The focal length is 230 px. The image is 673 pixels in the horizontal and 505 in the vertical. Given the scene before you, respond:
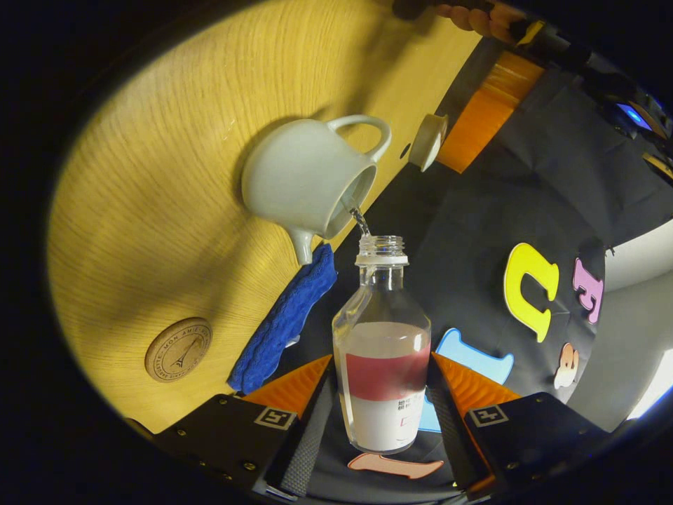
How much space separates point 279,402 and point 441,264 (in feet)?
1.900

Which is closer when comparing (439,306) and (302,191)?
(302,191)

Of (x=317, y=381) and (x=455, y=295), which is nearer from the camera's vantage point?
(x=317, y=381)

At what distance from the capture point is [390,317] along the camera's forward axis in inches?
4.09

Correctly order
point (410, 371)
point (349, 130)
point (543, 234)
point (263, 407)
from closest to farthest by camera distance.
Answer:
point (263, 407) < point (410, 371) < point (349, 130) < point (543, 234)

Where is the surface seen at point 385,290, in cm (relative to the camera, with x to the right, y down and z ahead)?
(2.6, 2.3, 11.4)

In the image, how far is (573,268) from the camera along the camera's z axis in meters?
0.539

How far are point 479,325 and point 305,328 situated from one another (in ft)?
1.513

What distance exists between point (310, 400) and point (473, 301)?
0.588 meters

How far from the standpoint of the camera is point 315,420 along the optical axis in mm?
73

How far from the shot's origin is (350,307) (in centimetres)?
11.8

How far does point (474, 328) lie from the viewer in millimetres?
485

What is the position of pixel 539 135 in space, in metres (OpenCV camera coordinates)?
(0.714, -0.520, 0.458)

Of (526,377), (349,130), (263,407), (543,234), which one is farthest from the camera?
(543,234)

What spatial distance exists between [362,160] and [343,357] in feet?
0.381

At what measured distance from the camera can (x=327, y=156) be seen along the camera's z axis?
10.0cm

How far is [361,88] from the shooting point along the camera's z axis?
6.01 inches

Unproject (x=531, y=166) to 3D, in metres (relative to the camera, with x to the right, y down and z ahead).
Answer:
(0.715, -0.391, 0.549)

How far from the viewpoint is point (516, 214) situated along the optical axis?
58.9cm

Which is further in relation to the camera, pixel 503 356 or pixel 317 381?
pixel 503 356

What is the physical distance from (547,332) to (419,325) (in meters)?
0.816

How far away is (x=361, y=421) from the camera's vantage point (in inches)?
4.11
